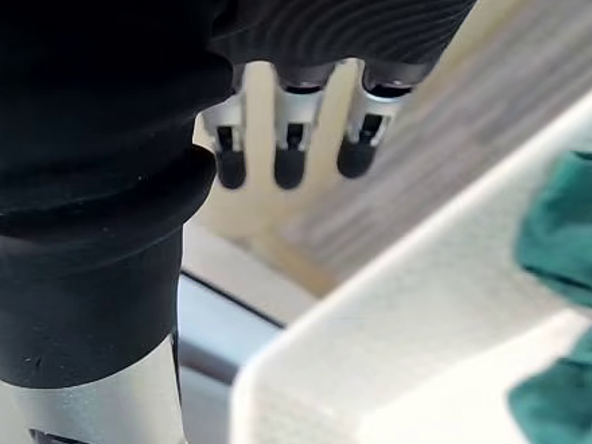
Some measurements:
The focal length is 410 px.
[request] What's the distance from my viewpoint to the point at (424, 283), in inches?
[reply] 11.2
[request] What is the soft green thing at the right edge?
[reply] It looks like a piece of cloth, perhaps a garment.
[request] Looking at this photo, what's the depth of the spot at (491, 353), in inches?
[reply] 11.8
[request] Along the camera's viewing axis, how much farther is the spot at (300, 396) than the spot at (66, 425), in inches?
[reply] 10.8
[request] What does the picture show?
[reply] A black and silver robot hand is seen close up above a floor, beside a white, bin-like object with green cloth at the right edge.
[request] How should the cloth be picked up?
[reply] Pinch a fold gently and lift slowly.
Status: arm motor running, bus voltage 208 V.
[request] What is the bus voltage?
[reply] The bus voltage is 208 V.
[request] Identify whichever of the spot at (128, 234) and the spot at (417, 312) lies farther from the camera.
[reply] spot at (417, 312)
